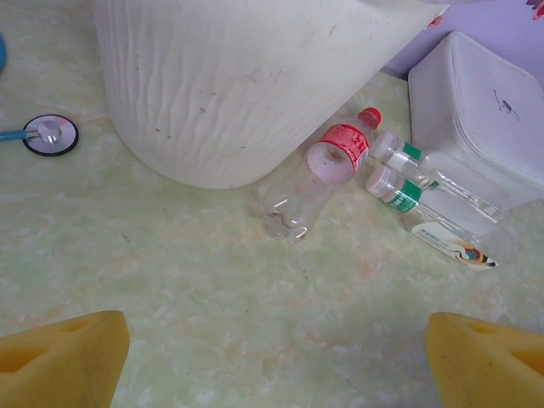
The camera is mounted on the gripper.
If this image were projected onto a see-through screen, is the blue stethoscope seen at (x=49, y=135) on the left or right for viewers behind the screen?
Answer: right
If a gripper meant to grasp the leftmost of the blue stethoscope or the bottle seen at (x=291, y=206) in the image slipped onto the other one, which did it end up grasping?
Answer: the bottle
